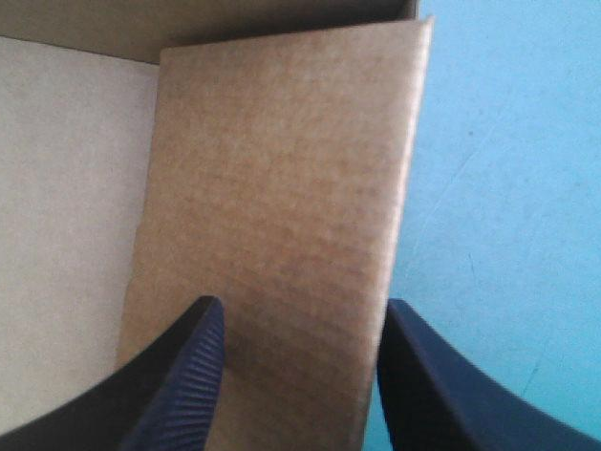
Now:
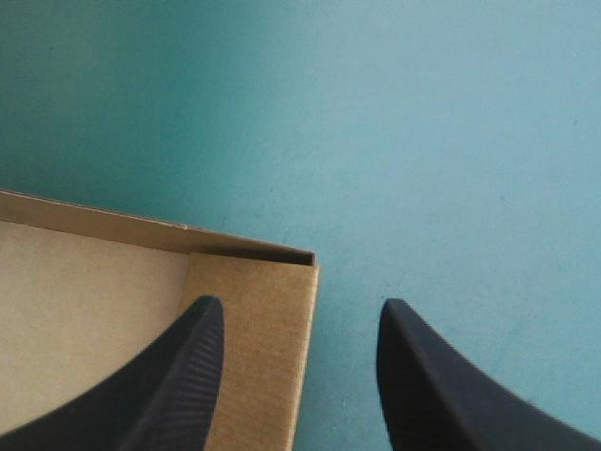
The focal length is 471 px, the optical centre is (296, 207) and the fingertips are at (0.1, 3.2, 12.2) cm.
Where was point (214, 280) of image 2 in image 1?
[201, 94]
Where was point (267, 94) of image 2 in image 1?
out of view
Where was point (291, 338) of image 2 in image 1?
[361, 201]
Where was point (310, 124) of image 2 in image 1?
out of view
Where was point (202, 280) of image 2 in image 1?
[181, 98]
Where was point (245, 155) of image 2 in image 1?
out of view
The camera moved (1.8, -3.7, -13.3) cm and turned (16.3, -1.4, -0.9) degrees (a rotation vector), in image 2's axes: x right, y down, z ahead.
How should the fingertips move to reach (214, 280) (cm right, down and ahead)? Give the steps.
In image 1: (201, 94)
Lens distortion: small
Corrected for the turn = (201, 94) rotated by (-16.3, 1.4, 0.9) degrees = (216, 229)
Shift in y = 229 - 280 = -51 px
Pixels from centre = 229 - 207 = 22 px
Depth = (focal length × move down - pixels from centre × move ahead) / shift = (471 × (-3.7) - 22 × (-13.3)) / (-51) = (-1742.7 - (-292.6)) / (-51) = -1450.1 / (-51) = 28.4 cm
Right of the camera = (x - centre x) × depth / focal length = (214 - 296) × 28.4 / 471 = -4.9 cm
Down from the camera = (y - centre y) × depth / focal length = (280 - 207) × 28.4 / 471 = 4.4 cm
From the fingertips = (right, down, depth) - fingertips = (-4.9, 4.4, 28.4) - (0.1, 3.2, 12.2) = (-5.0, 1.2, 16.2) cm
Between the fingers? no
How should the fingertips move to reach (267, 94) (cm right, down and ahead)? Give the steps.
In image 1: out of view, so can't triangulate
Depth by eye ≈ 35.7 cm
Right of the camera = (x - centre x) × depth / focal length = (267 - 296) × 35.7 / 471 = -2.2 cm
Down from the camera = (y - centre y) × depth / focal length = (94 - 207) × 35.7 / 471 = -8.6 cm
From the fingertips = (right, down, depth) - fingertips = (-2.2, -8.6, 35.7) - (0.1, 3.2, 12.2) = (-2.3, -11.8, 23.5) cm
Between the fingers? no
